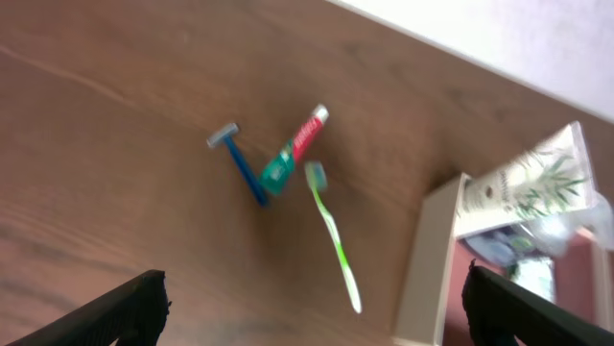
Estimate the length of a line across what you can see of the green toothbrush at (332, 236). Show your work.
Real size ≈ 18.8 cm
Endpoints: (311, 162), (353, 308)
Size in the image = √((353 - 311)² + (308 - 162)²) = 152 px
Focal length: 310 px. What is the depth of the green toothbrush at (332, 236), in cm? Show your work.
Distance from the camera = focal length · real size / size in the image = 310 · 18.8 / 152 = 38.3 cm
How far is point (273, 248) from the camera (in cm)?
37.7
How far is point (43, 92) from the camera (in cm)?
39.8
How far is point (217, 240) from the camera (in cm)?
36.8
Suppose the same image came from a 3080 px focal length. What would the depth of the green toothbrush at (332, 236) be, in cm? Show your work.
Distance from the camera = focal length · real size / size in the image = 3080 · 18.8 / 152 = 380.9 cm
